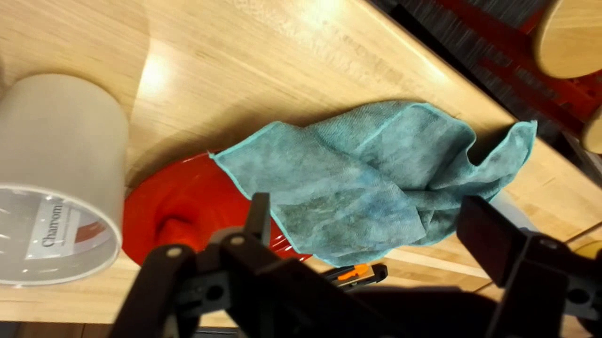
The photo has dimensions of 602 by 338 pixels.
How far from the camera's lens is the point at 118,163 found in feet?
0.763

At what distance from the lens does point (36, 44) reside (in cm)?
23.1

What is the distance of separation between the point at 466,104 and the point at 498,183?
112 mm

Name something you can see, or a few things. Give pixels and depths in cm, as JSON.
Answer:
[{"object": "red plate", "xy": [223, 188], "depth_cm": 37.0}, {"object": "tall white cup", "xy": [61, 136], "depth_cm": 20.3}, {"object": "blue-green towel", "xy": [348, 188], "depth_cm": 35.7}]

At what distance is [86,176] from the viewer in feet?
0.640

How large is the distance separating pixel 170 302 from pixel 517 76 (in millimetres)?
1711

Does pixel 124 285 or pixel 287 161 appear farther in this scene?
pixel 124 285

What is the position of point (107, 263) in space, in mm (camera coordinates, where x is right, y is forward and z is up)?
(-125, 222, -60)

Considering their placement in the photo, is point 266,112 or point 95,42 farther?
point 266,112

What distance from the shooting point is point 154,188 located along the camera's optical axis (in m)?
0.319

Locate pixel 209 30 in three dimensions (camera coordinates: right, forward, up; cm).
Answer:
(-6.7, 24.9, 10.1)

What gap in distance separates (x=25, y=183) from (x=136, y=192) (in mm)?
143

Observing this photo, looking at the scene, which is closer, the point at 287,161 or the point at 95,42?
the point at 95,42

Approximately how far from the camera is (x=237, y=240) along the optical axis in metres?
0.112

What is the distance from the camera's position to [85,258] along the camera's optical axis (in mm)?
232

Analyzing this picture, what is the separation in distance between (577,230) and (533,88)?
2.868 ft

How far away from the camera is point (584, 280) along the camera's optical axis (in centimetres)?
10.9

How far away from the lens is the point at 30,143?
19.1cm
